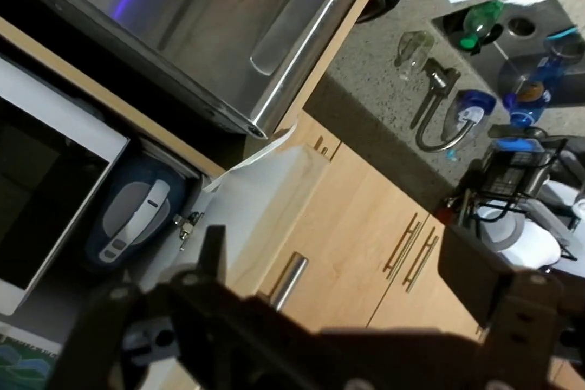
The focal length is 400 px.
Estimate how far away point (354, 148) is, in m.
1.748
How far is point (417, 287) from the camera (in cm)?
133.6
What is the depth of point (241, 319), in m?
0.090
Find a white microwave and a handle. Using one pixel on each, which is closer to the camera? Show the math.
White microwave: pixel (14, 153), depth ≈ 50.4 cm
Handle: pixel (392, 268), depth ≈ 128.8 cm
Depths: 50.4 < 128.8
Closer to the camera: white microwave
